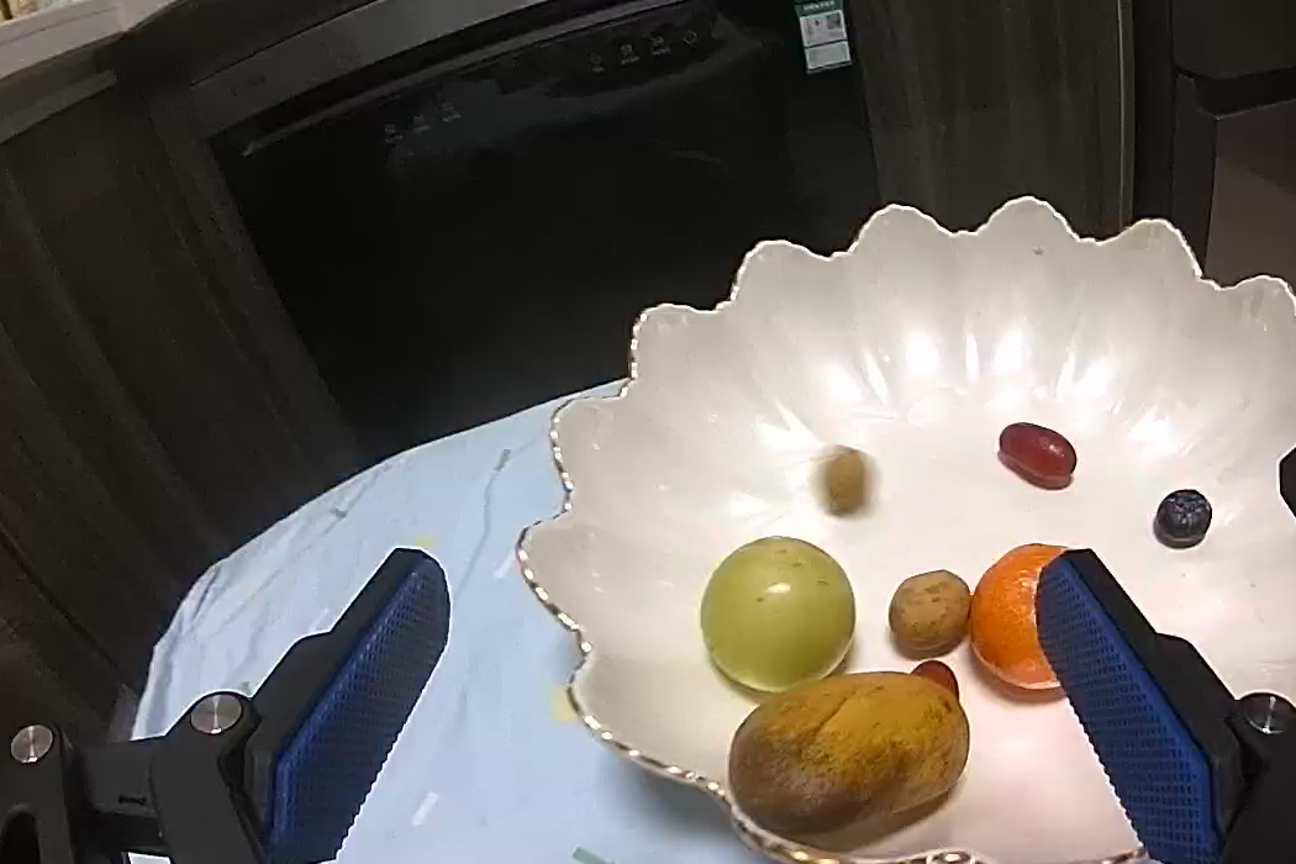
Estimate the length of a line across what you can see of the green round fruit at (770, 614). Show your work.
Physical size ≈ 4.7 cm
Opposite edges: (702, 637), (852, 588)
Size in pixels = √((852 - 702)² + (637 - 588)²) = 158 px
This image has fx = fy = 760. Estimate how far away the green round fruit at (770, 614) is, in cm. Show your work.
Distance from the camera = focal length · physical size / size in pixels = 760 · 4.7 / 158 = 22.6 cm
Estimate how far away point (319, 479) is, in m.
0.695
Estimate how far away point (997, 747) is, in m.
0.193
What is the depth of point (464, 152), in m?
0.615
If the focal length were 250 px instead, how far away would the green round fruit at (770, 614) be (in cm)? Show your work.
Distance from the camera = focal length · physical size / size in pixels = 250 · 4.7 / 158 = 7.4 cm
